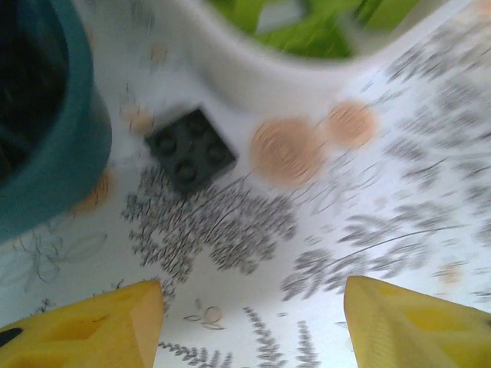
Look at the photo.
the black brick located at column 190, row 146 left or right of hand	left
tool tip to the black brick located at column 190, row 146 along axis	6.3 centimetres
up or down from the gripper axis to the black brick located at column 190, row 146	up
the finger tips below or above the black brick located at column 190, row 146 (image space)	below
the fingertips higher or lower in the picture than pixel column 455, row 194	lower
